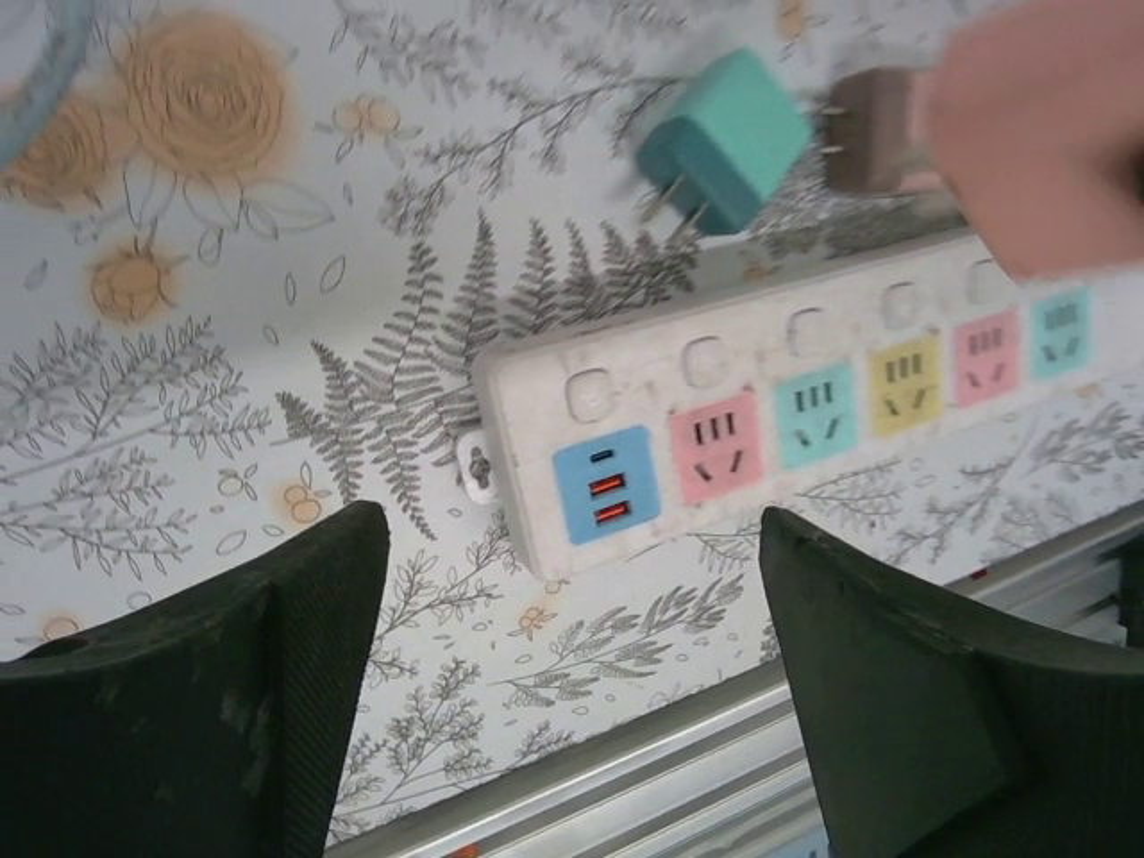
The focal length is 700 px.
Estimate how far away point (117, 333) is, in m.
0.200
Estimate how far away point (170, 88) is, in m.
0.192
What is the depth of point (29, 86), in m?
0.161
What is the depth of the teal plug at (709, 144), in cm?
23.3
